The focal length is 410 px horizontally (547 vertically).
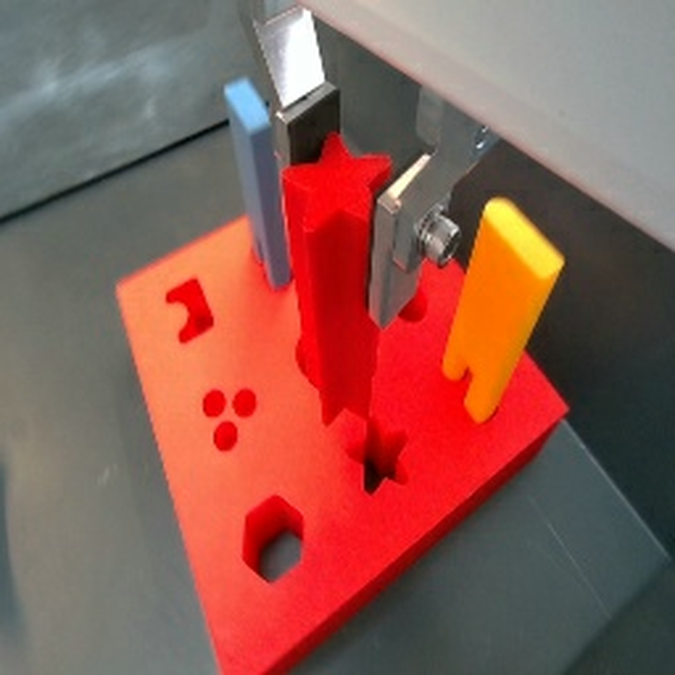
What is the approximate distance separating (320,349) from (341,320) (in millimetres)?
13

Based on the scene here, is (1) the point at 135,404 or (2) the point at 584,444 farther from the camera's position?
(1) the point at 135,404

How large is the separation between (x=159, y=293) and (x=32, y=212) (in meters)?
0.23

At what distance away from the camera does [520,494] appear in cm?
28.5

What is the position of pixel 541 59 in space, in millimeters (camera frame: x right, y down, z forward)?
(33, -32, 63)

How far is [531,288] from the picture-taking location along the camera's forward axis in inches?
7.12

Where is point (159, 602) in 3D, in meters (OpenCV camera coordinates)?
(-0.108, 0.127, 0.260)

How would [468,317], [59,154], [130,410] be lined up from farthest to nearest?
[59,154] > [130,410] > [468,317]

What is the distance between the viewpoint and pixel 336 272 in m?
0.14

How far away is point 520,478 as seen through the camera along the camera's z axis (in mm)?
289

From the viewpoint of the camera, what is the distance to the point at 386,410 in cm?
26.1

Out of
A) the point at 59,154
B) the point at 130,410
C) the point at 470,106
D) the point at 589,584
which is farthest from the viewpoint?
the point at 59,154

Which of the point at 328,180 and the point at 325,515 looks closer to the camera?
the point at 328,180

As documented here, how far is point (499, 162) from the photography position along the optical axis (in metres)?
0.31

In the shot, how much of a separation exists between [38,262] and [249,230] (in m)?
0.23

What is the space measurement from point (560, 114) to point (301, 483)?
20.5 cm

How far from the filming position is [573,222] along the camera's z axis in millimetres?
271

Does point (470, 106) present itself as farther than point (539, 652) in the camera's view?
No

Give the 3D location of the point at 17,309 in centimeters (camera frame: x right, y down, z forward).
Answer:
(-28.4, -1.9, 37.0)

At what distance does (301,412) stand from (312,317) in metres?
0.12

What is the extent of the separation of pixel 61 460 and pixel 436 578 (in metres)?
0.28

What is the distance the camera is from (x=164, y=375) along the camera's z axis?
0.28 meters

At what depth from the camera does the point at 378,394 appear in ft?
0.87
